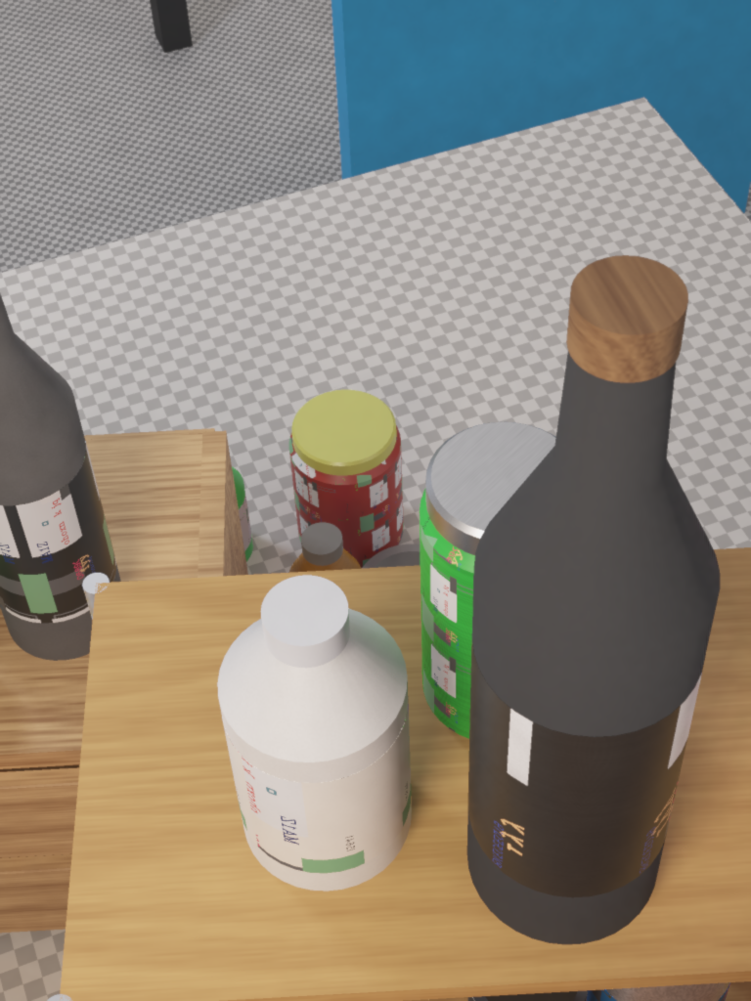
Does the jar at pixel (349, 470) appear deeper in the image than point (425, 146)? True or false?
false

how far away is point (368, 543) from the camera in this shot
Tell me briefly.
Close to 51.0 inches.

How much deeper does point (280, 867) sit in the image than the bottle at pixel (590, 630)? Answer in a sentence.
The gap is 6.3 inches.

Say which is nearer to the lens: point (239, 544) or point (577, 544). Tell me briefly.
Closer: point (577, 544)

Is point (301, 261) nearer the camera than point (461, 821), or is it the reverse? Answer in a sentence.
That's point (461, 821).

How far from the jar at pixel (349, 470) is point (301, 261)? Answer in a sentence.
That's roughly 16.1 inches.

